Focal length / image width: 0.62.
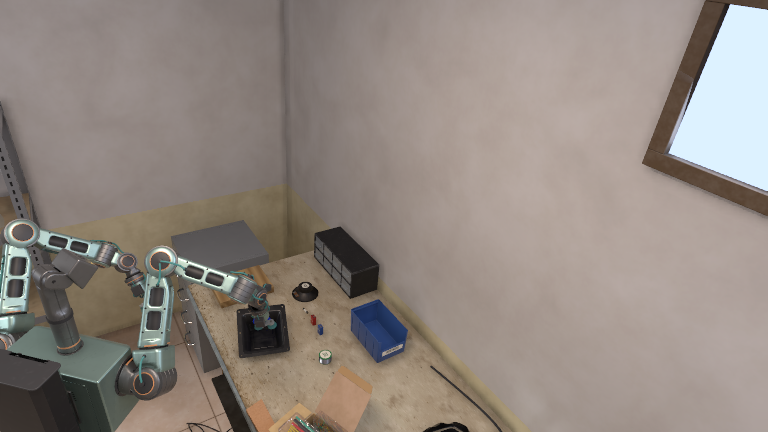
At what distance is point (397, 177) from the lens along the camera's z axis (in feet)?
6.865

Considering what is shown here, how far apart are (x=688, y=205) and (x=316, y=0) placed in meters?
1.912

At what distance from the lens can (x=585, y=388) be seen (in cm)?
147.9

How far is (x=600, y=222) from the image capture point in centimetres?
131.1

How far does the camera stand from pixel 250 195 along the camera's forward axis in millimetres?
3110

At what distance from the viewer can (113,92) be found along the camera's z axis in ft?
7.883

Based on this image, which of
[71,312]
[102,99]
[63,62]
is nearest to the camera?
[71,312]

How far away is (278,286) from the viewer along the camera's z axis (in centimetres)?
242.0

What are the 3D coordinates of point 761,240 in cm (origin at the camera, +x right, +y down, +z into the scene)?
(78.8, 5.1, 100.4)

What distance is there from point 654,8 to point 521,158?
535 millimetres

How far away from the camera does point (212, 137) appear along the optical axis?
9.158 feet

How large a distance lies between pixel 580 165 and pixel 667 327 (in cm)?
46.9

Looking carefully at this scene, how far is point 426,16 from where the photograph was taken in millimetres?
1714

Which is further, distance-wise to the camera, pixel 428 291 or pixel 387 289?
pixel 387 289

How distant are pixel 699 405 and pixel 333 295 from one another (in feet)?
5.215

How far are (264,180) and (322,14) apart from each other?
1.184 meters

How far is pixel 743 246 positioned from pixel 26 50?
2.726 metres

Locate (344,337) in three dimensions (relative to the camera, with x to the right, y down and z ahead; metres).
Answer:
(-0.177, 0.545, 2.156)

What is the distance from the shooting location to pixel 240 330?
205.6cm

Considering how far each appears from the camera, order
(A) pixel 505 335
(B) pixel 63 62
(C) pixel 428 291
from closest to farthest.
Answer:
(A) pixel 505 335 → (C) pixel 428 291 → (B) pixel 63 62

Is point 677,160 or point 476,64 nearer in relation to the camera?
point 677,160

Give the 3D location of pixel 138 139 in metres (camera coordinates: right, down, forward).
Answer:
(-1.313, -0.409, 2.571)
